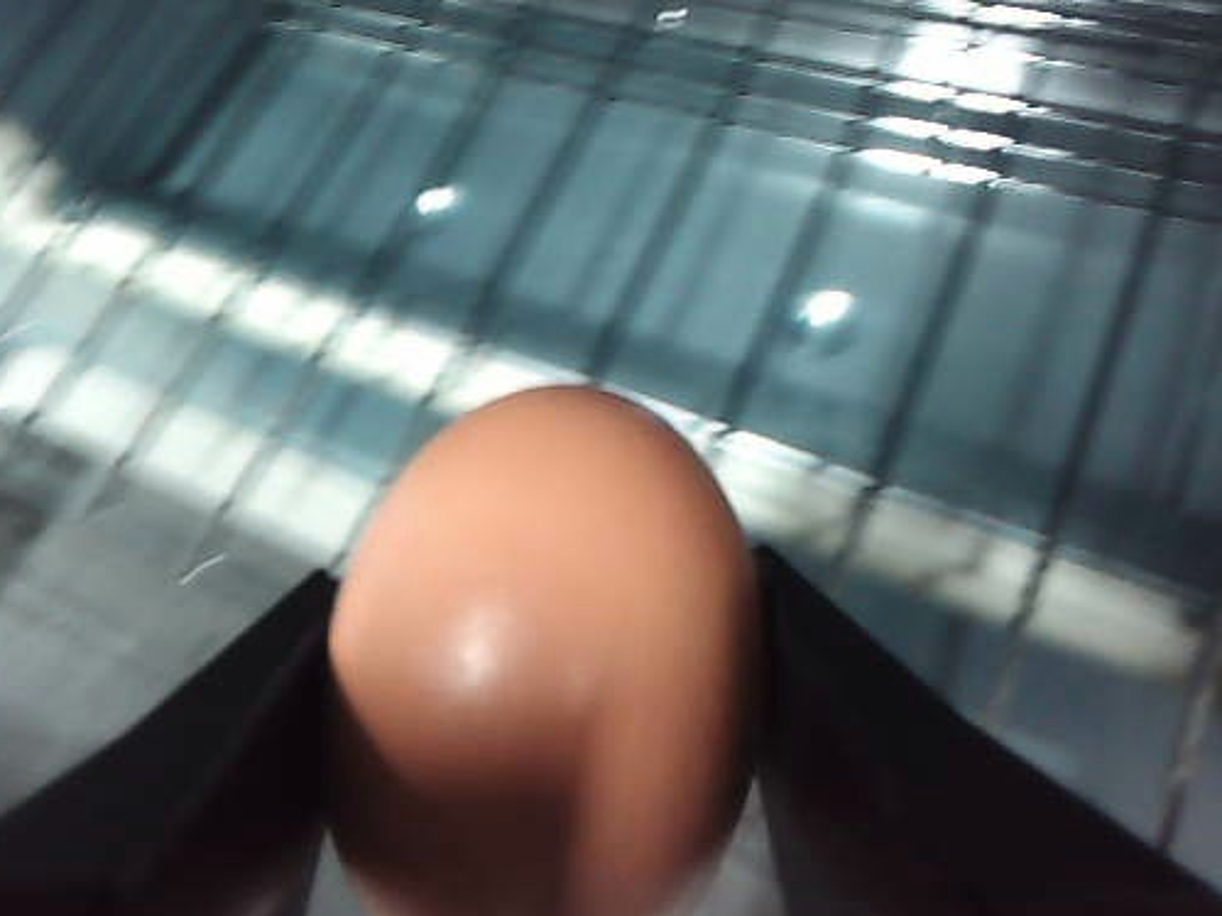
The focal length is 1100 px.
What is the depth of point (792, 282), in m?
0.246
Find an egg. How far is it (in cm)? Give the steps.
Pixel: (542, 645)
Opposite edges: (329, 653), (755, 653)
Size in the image = 755 - 329 = 426 px
Physical size: about 3.8 cm
Distance from the camera = focal length * physical size / size in the image = 1100 * 3.8 / 426 = 9.8 cm
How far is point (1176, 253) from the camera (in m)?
0.231
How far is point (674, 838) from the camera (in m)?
0.092
